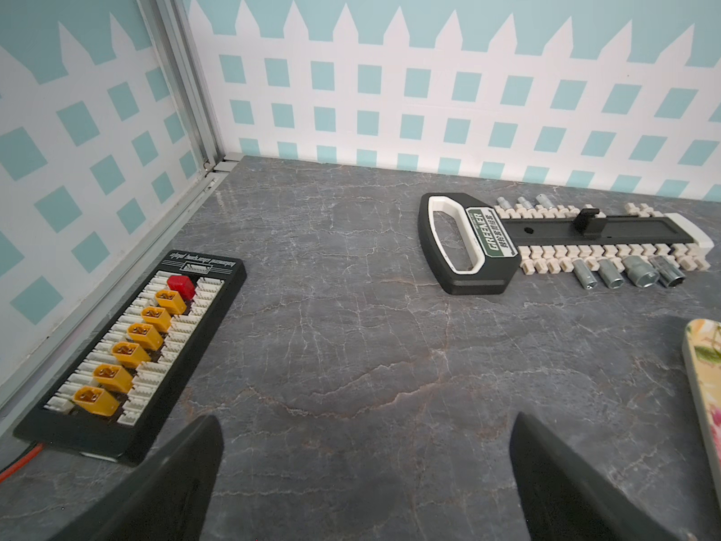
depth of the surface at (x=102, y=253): 33.2 cm.
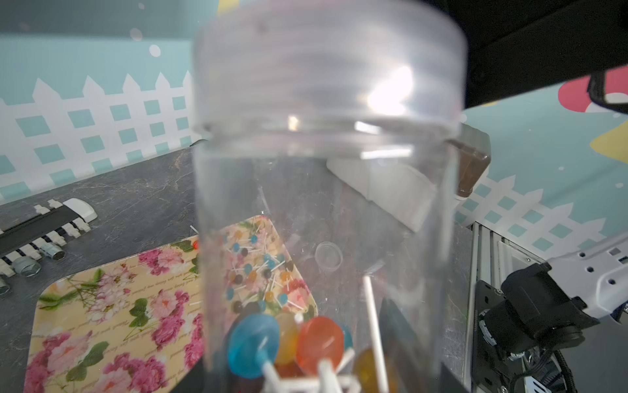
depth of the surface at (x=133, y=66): 47.6 cm.
